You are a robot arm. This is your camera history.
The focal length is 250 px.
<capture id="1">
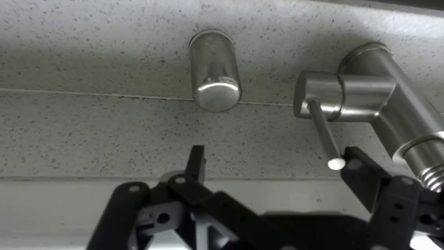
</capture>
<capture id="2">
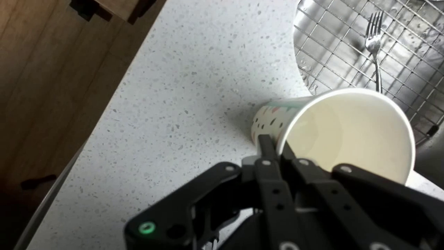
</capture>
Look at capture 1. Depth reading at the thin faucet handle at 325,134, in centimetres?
18.8 centimetres
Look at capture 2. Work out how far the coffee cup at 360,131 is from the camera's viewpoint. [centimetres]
19.8 centimetres
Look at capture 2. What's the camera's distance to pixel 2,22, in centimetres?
109.7 centimetres
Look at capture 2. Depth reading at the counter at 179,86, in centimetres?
24.9 centimetres
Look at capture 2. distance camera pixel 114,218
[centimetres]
27.0 centimetres
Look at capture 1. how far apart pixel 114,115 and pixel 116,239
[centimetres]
21.2 centimetres
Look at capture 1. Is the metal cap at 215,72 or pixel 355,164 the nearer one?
pixel 355,164
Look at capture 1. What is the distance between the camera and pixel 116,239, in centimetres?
8.0 centimetres
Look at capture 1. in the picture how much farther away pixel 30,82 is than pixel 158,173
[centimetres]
3.5 centimetres
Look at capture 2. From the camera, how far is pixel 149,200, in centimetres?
26.8 centimetres
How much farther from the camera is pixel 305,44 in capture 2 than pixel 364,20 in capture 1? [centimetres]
21.7 centimetres
